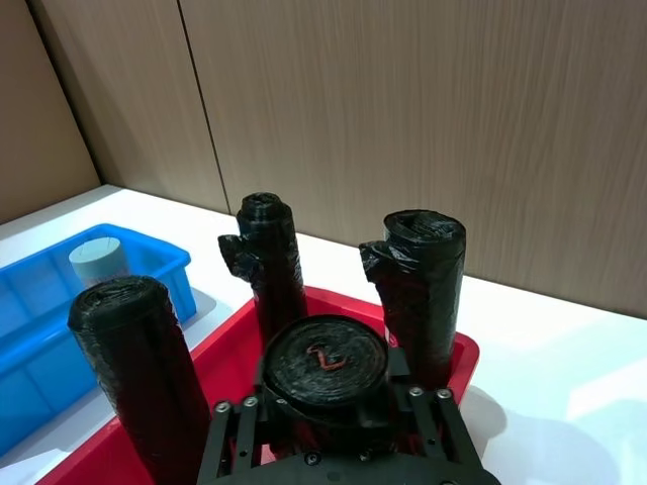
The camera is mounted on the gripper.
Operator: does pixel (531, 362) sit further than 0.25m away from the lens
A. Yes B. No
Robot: A.
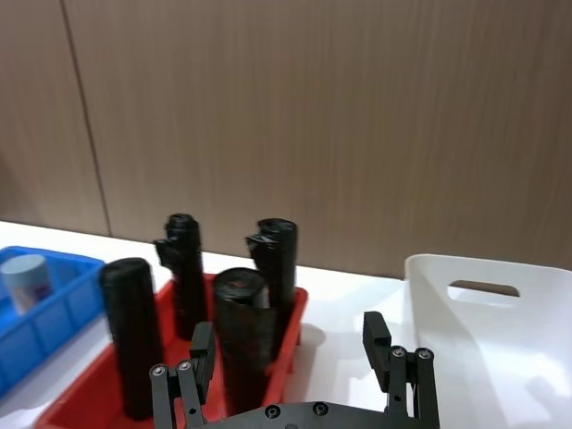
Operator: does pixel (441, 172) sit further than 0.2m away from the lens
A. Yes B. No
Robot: A.
